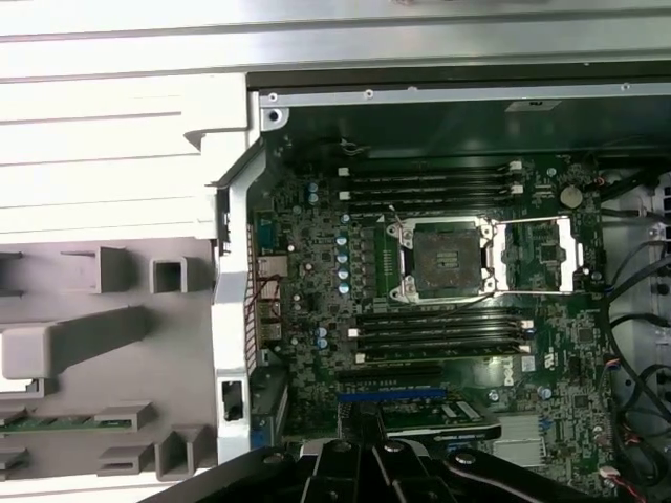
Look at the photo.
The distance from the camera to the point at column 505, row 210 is 14.5 inches.
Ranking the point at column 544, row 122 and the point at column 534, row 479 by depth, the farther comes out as the point at column 544, row 122.
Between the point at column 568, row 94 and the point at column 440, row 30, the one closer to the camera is the point at column 568, row 94.
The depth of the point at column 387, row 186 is 14.3 inches.
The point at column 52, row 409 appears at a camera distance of 14.4 inches.
